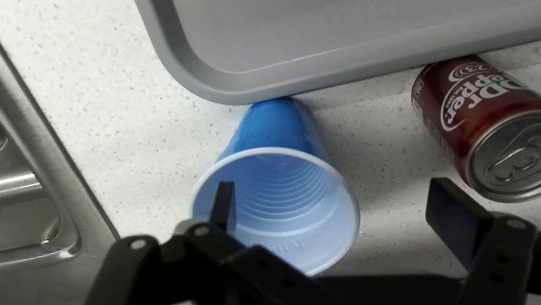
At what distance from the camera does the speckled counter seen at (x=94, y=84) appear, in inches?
11.4 in

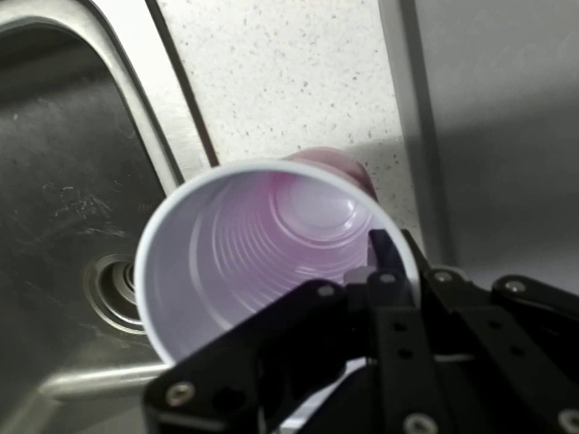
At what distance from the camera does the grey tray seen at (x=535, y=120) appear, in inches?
10.2 in

